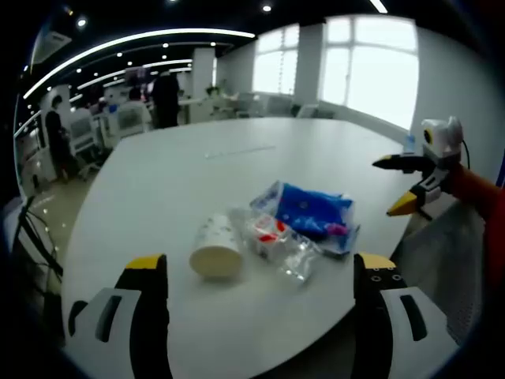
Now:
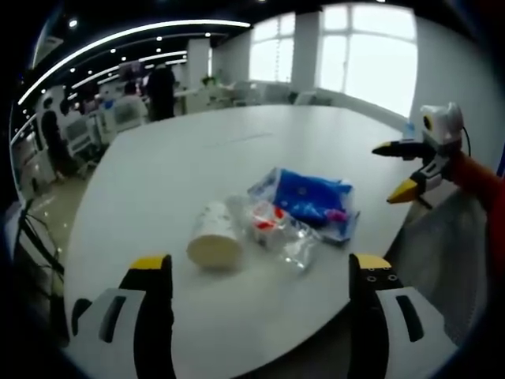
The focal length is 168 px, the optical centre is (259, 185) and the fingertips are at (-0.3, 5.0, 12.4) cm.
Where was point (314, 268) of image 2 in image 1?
[314, 280]
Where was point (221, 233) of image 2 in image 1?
[223, 244]
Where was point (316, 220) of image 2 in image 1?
[316, 234]
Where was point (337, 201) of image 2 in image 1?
[337, 216]
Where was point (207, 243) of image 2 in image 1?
[210, 254]
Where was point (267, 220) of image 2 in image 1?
[269, 232]
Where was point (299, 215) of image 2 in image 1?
[300, 228]
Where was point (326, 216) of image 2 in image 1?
[326, 230]
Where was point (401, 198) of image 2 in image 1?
[400, 211]
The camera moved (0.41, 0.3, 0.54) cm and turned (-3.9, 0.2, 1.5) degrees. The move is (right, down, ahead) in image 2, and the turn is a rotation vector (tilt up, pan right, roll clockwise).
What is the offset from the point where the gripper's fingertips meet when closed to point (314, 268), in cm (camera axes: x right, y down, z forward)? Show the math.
Same point in image 1: (314, 280)
Lens distortion: too large to triangulate
Depth ~ 21.9 cm
Right of the camera ~ 8.3 cm
Down from the camera ~ 12.3 cm
From the fingertips = (right, down, depth) - fingertips = (8.3, 12.3, 21.9) - (-0.3, 5.0, 12.4) = (8.6, 7.3, 9.5) cm
Is that point where the fingertips would close? no
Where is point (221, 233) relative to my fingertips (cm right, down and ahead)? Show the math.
Same point in image 1: (223, 244)
Lens distortion: small
With the camera's turn undone = (223, 244) rotated by (3.9, -0.2, -1.5) degrees = (225, 232)
Disparity in x = 225 - 221 = 4 px, too small to triangulate
Depth ~ 19.1 cm
Right of the camera ~ -4.5 cm
Down from the camera ~ 5.7 cm
From the fingertips = (right, down, depth) - fingertips = (-4.5, 5.7, 19.1) - (-0.3, 5.0, 12.4) = (-4.2, 0.7, 6.7) cm
Is that point where the fingertips would close? no
